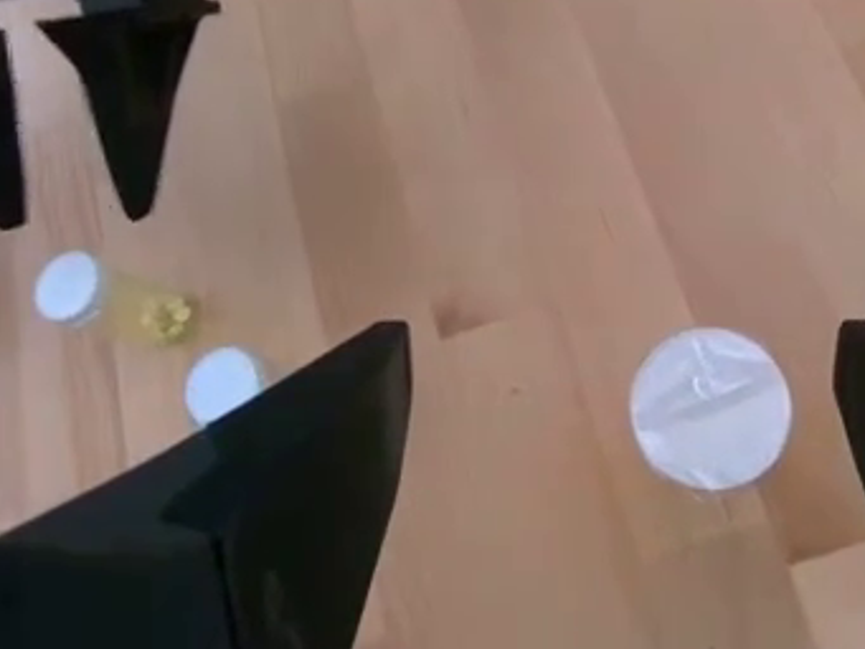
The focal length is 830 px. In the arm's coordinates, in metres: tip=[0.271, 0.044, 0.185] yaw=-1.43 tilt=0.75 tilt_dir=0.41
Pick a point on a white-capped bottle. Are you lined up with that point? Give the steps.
White-capped bottle: at (711, 406)
Where the gripper would land if lowered straight down: (708, 441)
Error right in the image ≈ 0.001 m
Error up in the image ≈ 0.009 m
Image right, in the arm's axes = (cos(yaw), sin(yaw)) = (cos(-1.43), sin(-1.43)) = (0.140, -0.990)
Image up, in the arm's axes = (-sin(yaw), cos(yaw)) = (0.990, 0.140)
Move = error right * image right + error up * image up = 0.001 * (0.140, -0.990) + 0.009 * (0.990, 0.140) = (0.009, 0.000) m
Goal = tip + move = (0.271, 0.044) + (0.009, 0.000) = (0.280, 0.044) m
Distance to move = sqrt(0.009^2 + 0.000^2) = 0.009 m
Lined up (within 0.02 m)? 0.009 < 0.02, so yes
